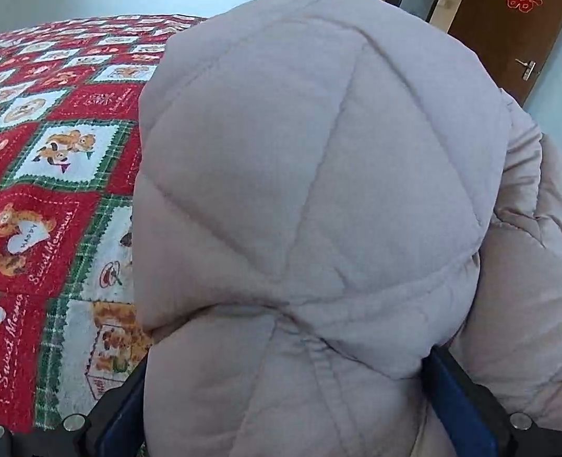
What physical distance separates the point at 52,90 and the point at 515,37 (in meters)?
2.365

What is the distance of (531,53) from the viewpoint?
131.2 cm

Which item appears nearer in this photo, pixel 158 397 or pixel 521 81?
pixel 158 397

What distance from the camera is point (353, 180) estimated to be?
3.31 inches

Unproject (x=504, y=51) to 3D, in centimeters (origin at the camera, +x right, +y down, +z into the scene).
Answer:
(144.6, -123.1, 151.4)

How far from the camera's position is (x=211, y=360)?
0.259 feet

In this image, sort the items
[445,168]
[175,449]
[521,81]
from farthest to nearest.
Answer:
[521,81] → [445,168] → [175,449]

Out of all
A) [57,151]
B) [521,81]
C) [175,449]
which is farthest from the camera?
[521,81]

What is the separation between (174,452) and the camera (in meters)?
0.071

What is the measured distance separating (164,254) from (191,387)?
38mm

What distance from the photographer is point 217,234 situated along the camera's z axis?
0.085m

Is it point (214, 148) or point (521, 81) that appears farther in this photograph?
point (521, 81)

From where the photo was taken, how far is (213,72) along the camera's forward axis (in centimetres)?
8.4

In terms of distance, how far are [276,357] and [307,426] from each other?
0.022 meters

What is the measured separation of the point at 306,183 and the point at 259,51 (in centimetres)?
4.2

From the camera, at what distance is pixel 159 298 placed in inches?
3.56

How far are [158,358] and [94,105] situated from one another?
268 mm

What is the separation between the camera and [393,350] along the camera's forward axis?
9.1 centimetres

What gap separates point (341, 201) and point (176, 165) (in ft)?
0.151

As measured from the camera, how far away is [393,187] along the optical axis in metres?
0.086

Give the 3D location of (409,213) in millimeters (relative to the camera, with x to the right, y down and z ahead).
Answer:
(37, -5, 87)

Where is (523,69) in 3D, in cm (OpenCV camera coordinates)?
(147.5, -105.2, 140.4)
